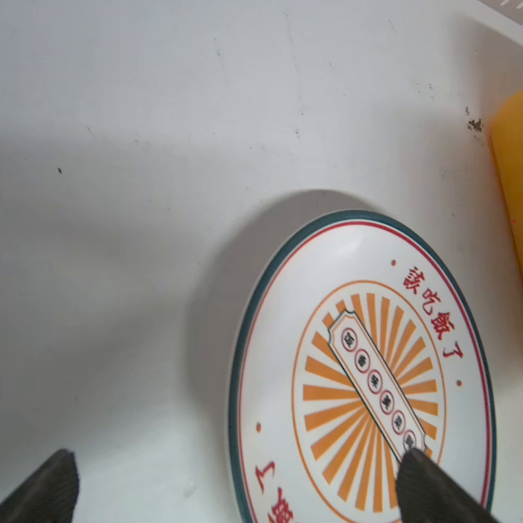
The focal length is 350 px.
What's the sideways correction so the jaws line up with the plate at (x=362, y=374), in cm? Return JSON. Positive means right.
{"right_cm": 6.8}
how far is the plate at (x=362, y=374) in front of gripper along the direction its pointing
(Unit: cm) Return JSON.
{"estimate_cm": 7.9}
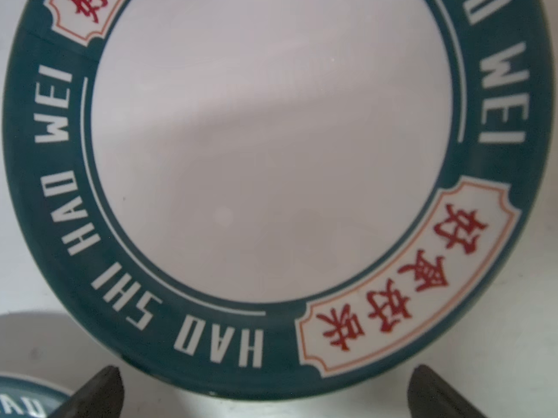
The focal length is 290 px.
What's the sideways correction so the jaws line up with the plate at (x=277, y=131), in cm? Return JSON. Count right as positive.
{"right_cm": 0.6}
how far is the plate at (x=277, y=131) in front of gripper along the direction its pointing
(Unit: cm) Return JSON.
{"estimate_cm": 4.6}
